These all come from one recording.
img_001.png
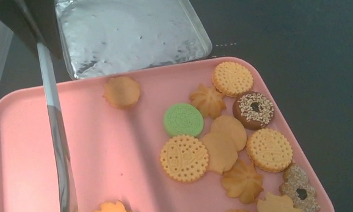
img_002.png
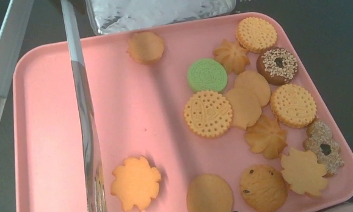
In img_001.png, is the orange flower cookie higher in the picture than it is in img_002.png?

No.

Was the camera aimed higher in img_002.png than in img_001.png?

No.

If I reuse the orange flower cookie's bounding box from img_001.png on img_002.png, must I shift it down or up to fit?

Up.

